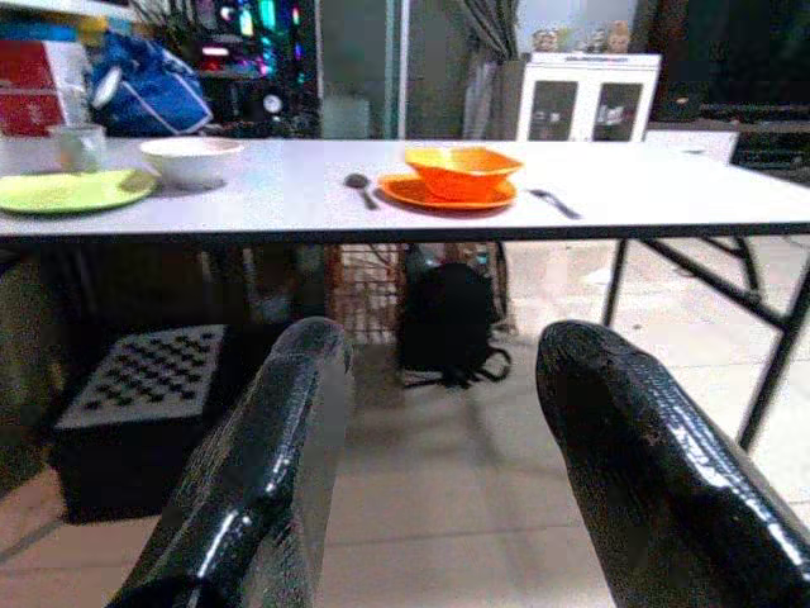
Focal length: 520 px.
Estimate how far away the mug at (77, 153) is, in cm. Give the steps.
Real size ≈ 6.9 cm
Edge pixels: (77, 126), (77, 171)
Size in pixels = 171 - 126 = 45 px
Depth = focal length · real size / size in pixels = 520 · 6.9 / 45 = 79.7 cm
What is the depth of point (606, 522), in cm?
7.5
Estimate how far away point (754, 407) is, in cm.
91.2
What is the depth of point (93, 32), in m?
1.234
